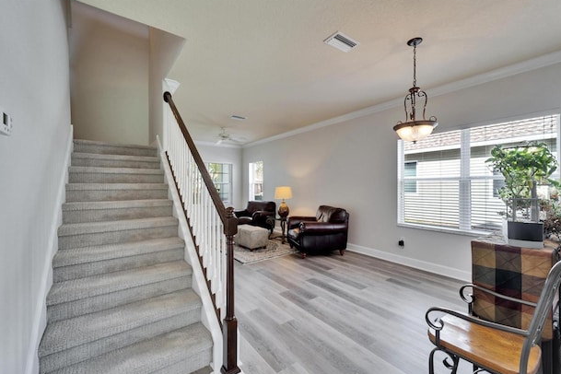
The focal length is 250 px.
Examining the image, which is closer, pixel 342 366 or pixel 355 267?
pixel 342 366

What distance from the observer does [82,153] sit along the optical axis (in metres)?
3.24

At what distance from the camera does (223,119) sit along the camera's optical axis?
5.50 m

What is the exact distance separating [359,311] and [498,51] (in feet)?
10.3

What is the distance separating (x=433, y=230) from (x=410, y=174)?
3.12ft

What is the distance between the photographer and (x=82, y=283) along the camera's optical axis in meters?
1.94

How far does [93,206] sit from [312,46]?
2.73 meters

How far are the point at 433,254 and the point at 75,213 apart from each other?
4520mm

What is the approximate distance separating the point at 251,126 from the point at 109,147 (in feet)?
10.5

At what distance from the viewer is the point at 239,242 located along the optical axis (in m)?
5.33

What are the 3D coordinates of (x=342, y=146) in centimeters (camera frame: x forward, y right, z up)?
(516, 127, 84)

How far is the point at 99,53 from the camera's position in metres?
4.52

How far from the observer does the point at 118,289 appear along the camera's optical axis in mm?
1962

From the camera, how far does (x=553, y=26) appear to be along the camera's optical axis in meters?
2.23

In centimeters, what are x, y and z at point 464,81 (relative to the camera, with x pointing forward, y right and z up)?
(337, 250, 143)

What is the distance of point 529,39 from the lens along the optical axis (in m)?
2.43

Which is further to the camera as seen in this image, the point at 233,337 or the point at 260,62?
the point at 260,62

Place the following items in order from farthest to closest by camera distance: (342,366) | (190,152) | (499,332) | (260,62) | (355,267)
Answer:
(355,267)
(260,62)
(190,152)
(342,366)
(499,332)

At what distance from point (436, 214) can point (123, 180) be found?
437 centimetres

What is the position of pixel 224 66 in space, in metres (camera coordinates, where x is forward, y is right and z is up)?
(3.16, -0.69, 1.49)

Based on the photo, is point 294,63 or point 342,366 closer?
point 342,366

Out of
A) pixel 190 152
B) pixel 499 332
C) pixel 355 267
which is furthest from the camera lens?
pixel 355 267

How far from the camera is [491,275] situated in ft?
5.42
